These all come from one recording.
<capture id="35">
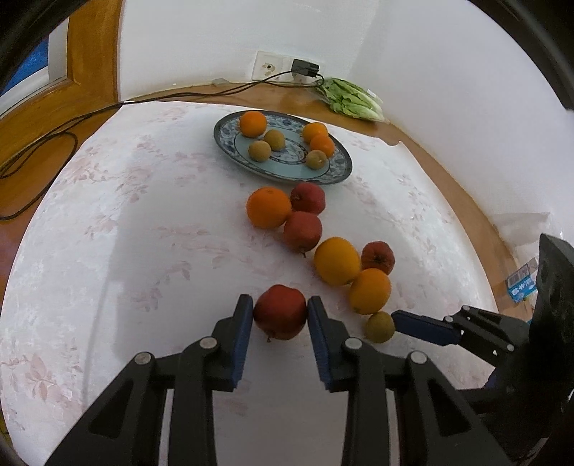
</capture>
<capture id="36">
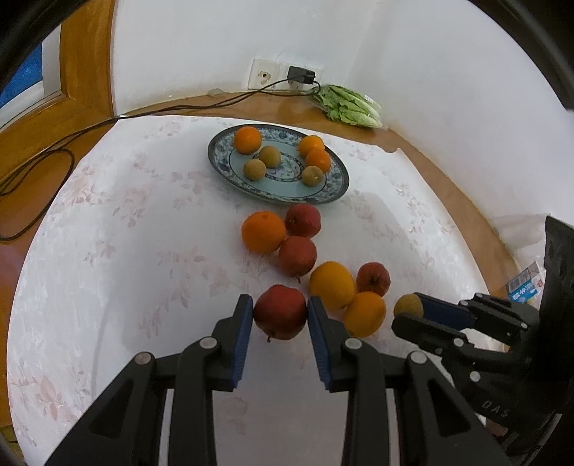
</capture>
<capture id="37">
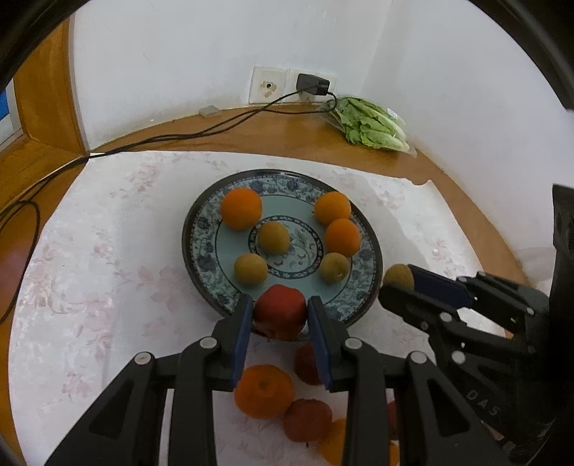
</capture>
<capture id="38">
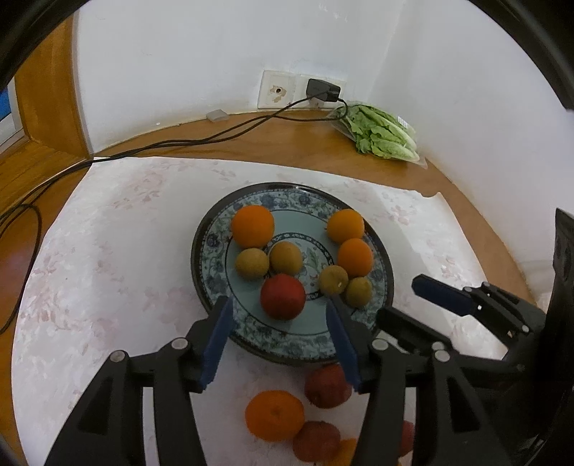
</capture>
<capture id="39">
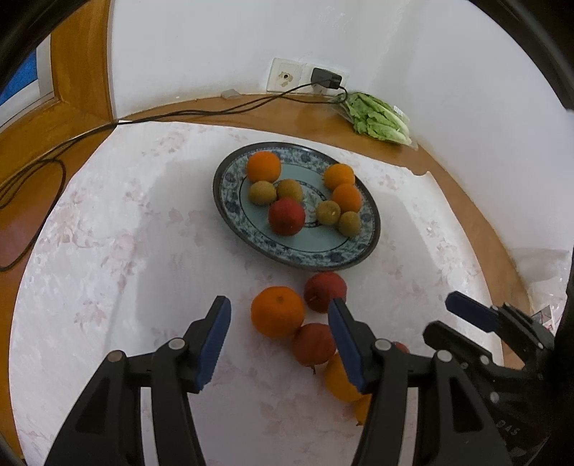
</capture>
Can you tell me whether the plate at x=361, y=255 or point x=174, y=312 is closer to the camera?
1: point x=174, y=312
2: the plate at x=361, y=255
1: point x=174, y=312
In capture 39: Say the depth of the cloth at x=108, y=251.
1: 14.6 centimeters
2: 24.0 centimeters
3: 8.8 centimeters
1: 14.6 centimeters
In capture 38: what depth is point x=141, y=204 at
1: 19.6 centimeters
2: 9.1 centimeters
1: 19.6 centimeters
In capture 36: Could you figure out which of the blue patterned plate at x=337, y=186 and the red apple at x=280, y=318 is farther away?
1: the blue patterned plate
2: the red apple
1: the blue patterned plate
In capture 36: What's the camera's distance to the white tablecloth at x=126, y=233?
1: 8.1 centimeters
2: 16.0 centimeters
2: 16.0 centimeters
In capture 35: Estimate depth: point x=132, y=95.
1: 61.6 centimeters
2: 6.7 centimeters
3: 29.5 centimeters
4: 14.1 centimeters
3: 29.5 centimeters
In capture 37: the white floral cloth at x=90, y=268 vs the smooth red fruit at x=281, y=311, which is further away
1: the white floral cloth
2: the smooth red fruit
1: the white floral cloth
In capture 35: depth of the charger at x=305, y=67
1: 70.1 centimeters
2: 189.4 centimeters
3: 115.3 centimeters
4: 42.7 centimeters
4: 42.7 centimeters
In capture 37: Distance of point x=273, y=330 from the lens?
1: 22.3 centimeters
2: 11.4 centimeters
2: 11.4 centimeters
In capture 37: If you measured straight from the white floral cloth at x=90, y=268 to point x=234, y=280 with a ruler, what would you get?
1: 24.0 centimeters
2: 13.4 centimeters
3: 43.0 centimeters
2: 13.4 centimeters
